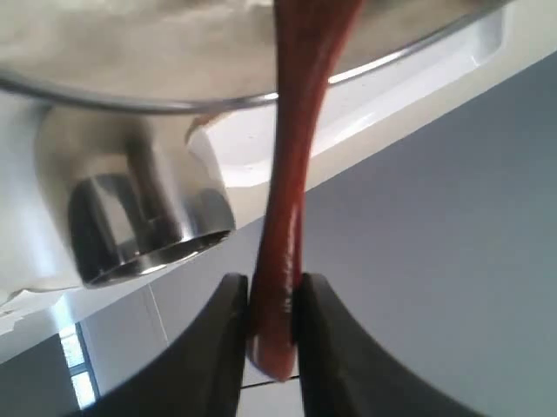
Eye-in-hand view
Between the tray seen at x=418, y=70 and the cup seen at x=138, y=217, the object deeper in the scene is the tray.
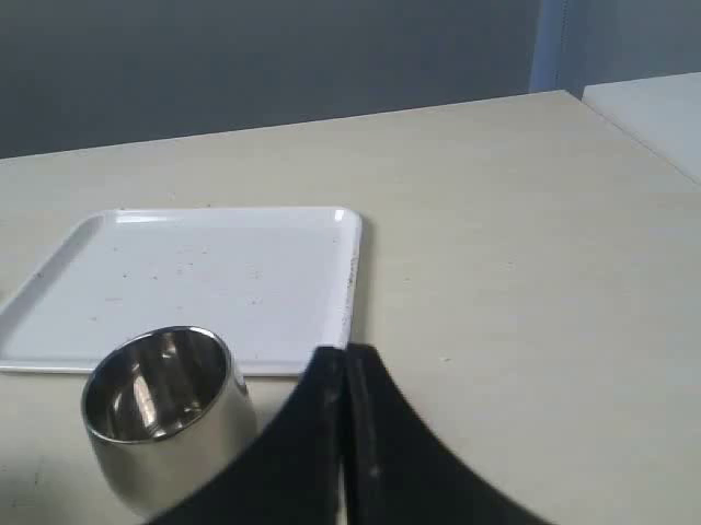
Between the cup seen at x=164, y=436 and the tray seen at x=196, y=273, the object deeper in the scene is the tray.
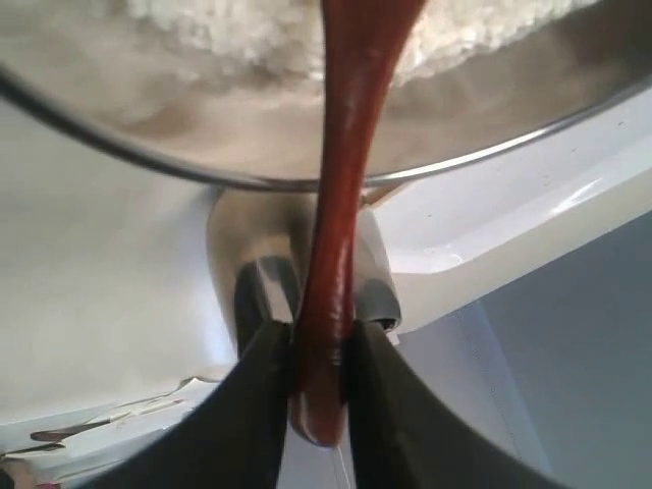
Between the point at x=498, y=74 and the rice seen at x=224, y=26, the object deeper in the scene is the point at x=498, y=74.
